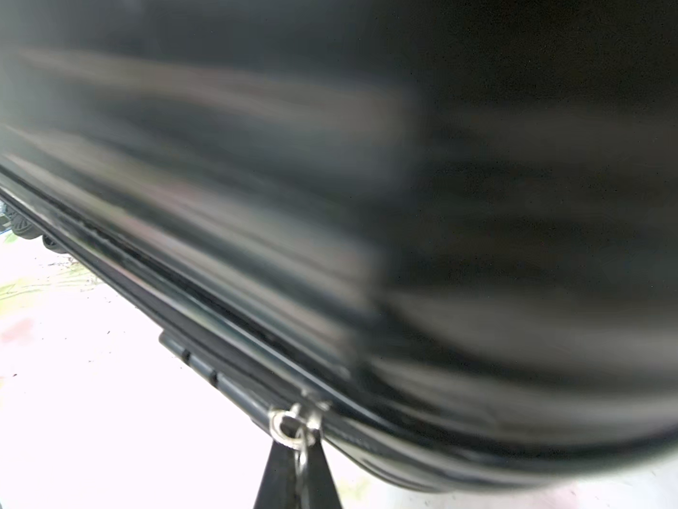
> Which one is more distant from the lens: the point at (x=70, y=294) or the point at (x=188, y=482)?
Looks like the point at (x=70, y=294).
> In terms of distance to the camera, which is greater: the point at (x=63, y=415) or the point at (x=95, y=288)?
The point at (x=95, y=288), by depth.
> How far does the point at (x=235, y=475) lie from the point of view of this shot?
17.3 cm.
